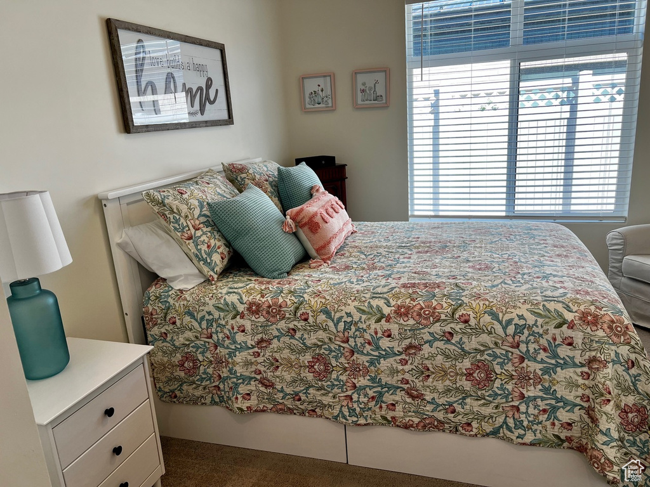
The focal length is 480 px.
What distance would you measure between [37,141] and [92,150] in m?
0.26

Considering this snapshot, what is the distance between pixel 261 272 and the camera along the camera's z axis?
2.08m

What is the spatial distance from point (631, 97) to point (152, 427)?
3.54 m

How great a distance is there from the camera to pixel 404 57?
358 centimetres

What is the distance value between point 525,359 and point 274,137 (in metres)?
2.63

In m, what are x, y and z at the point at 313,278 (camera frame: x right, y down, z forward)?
(-0.05, 0.15, 2.02)

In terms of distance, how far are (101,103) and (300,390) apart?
145 cm

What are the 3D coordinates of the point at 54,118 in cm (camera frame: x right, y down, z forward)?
(-102, -47, 180)

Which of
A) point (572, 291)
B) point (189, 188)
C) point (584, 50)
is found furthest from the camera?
point (584, 50)

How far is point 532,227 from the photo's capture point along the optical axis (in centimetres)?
270

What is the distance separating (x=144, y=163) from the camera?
229cm

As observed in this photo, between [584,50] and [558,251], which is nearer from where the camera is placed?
[558,251]

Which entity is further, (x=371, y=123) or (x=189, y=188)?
(x=371, y=123)

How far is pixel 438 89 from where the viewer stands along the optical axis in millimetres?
3641

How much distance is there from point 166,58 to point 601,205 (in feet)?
10.1

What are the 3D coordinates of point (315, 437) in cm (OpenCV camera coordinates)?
(-4, 78, 191)

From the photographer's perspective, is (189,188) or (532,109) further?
(532,109)

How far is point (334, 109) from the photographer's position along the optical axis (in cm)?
380

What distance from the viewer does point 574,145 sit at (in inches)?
136

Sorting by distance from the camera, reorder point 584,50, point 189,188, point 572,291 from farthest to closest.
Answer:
1. point 584,50
2. point 189,188
3. point 572,291

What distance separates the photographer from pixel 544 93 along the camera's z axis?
3.43 m

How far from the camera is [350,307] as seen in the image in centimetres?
177

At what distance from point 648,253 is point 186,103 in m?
2.85
